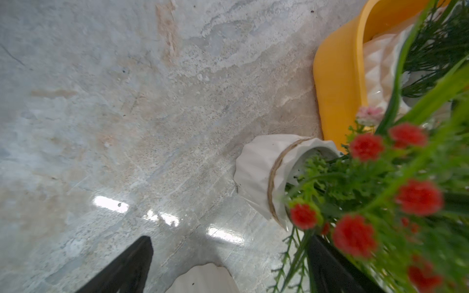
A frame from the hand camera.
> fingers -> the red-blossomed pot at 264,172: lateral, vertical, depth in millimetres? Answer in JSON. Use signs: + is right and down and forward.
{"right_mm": 29, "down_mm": -6, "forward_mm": 58}
